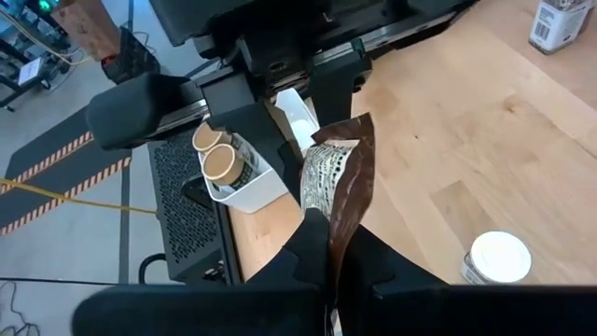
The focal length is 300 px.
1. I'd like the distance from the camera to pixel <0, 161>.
2.768 m.
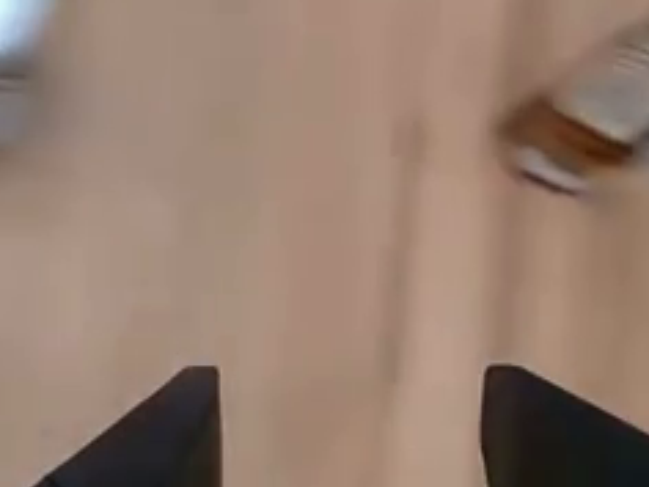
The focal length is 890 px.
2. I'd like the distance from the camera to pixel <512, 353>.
0.398 m.
